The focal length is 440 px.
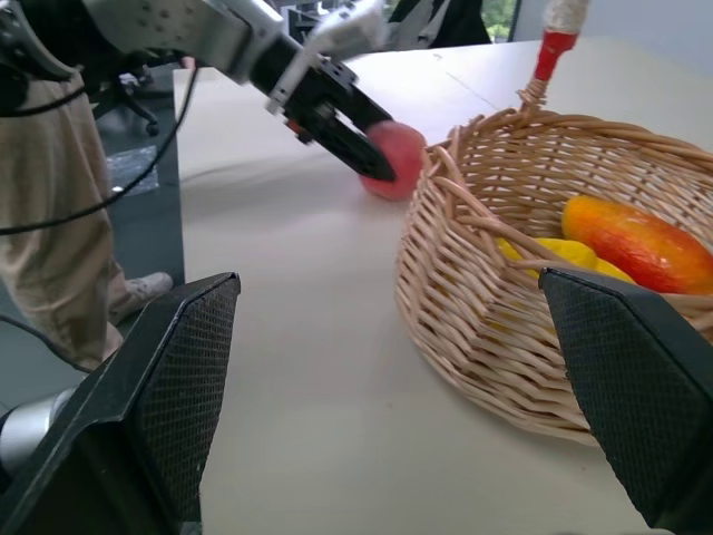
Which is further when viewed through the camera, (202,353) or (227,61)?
(227,61)

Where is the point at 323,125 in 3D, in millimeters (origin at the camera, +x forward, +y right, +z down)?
(319, -20, -103)

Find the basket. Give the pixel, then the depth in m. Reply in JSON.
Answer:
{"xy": [478, 336], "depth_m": 0.201}

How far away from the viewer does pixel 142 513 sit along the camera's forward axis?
60mm

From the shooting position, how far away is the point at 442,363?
227mm

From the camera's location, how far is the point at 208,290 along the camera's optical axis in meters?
0.09

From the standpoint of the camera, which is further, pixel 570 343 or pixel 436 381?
pixel 436 381

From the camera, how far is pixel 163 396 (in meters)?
0.06

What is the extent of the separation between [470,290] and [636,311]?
0.409 ft

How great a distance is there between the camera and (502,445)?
0.21 m

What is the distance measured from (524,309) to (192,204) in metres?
0.29

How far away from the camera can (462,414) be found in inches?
8.72

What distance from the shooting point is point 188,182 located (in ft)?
1.29

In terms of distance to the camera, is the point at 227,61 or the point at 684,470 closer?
the point at 684,470

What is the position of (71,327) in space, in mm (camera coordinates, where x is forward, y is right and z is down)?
(863, -554, 120)

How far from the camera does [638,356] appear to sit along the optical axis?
6.8 cm

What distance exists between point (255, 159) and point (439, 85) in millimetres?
317

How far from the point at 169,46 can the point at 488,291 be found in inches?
10.52
